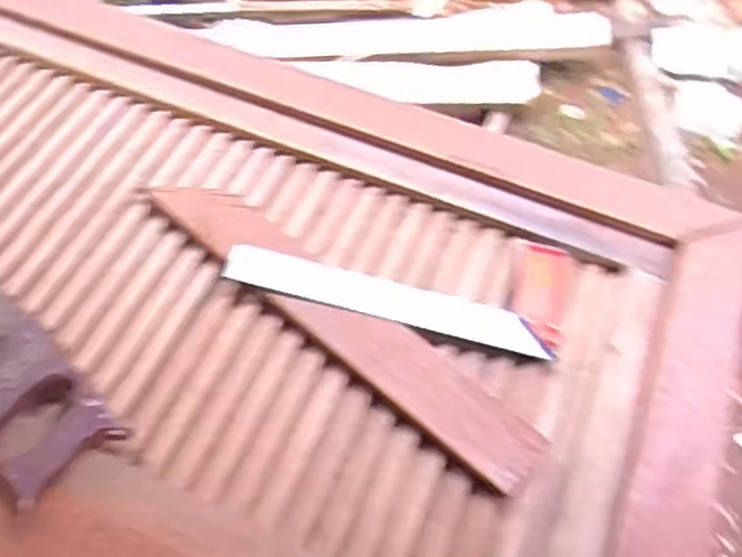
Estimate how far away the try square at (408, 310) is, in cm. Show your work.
Opposite edges: (225, 260), (546, 345)
Real size ≈ 31.7 cm
Apparent size = √((546 − 225)² + (345 − 260)²) = 332 px
Focal length ≈ 790 px
Depth = focal length × real size / apparent size = 790 × 31.7 / 332 = 75.4 cm
